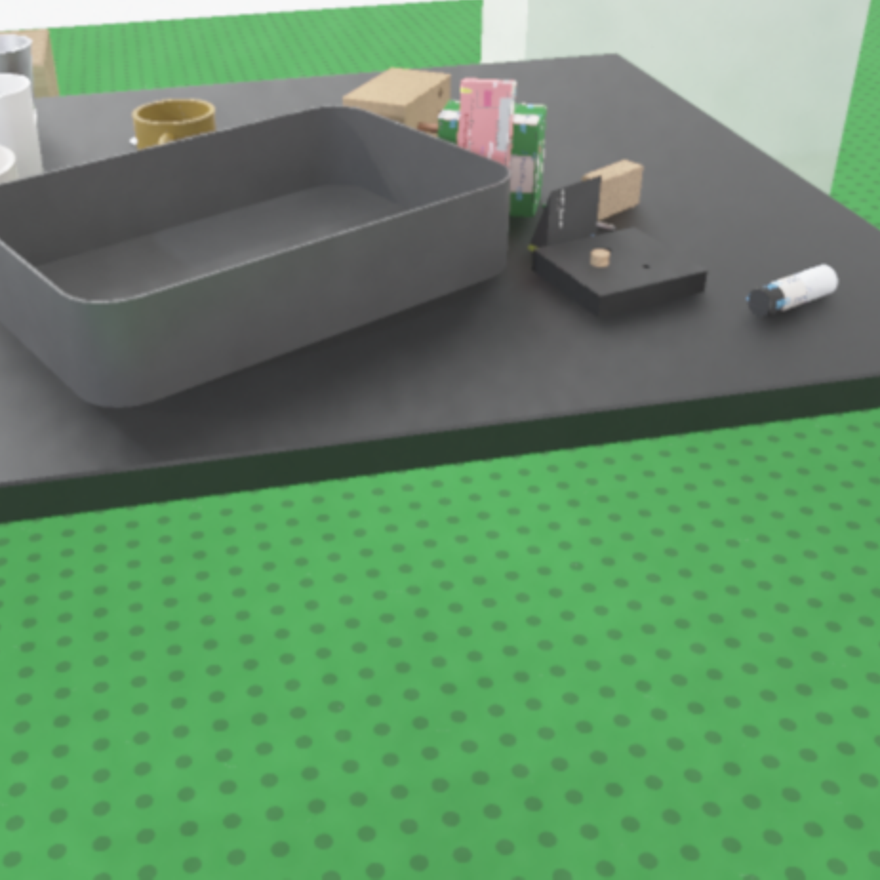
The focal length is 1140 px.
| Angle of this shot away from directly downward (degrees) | 57 |
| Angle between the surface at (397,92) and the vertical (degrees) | 90 |
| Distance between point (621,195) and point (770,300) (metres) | 0.217 |
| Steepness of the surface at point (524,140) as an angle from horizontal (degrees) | 90 |
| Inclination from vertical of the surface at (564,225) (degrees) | 0 |
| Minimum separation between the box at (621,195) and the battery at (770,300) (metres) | 0.187 |
